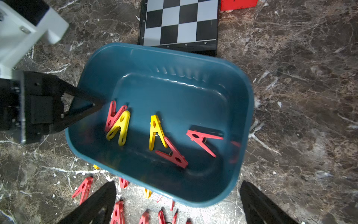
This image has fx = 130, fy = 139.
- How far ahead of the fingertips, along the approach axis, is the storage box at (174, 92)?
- Still 6.3 in.
